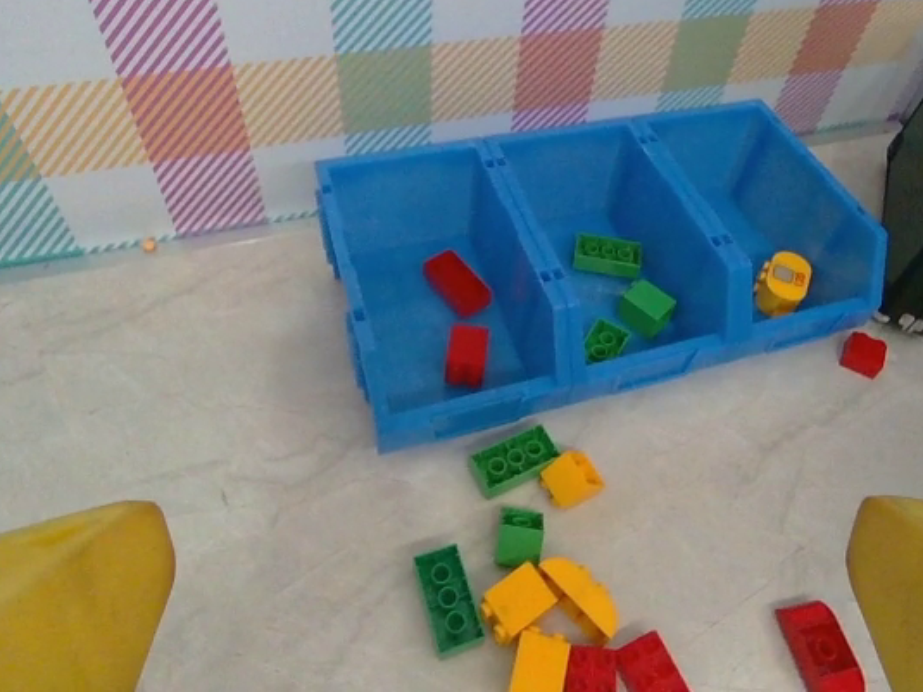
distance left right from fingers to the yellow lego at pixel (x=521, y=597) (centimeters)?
1.2cm to the right
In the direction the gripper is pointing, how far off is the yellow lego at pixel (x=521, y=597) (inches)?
about 9.3in
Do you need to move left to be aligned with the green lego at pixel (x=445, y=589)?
yes
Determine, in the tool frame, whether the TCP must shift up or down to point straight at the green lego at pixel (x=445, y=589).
down
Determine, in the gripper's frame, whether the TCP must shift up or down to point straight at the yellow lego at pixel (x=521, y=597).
down
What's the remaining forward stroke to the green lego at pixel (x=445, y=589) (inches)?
about 9.7in
